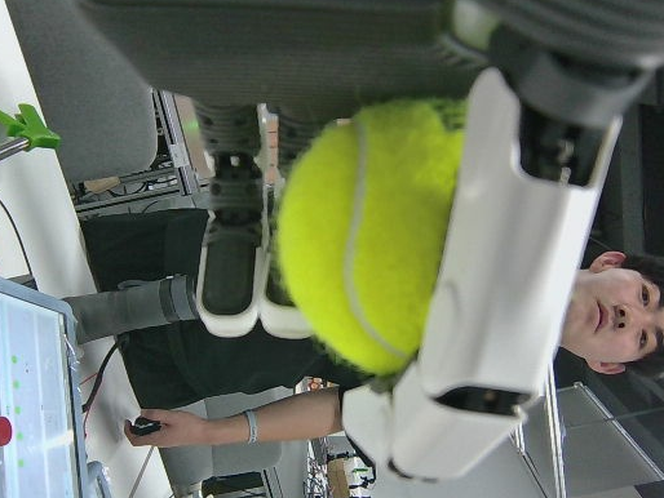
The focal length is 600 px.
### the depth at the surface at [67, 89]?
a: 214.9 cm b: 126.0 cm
b: 126.0 cm

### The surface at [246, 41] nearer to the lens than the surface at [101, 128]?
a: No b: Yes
b: Yes

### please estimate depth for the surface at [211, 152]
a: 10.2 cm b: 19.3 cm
b: 19.3 cm

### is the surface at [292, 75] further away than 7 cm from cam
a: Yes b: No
a: Yes

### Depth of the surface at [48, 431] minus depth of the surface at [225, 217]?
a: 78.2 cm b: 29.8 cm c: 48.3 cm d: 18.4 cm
c: 48.3 cm

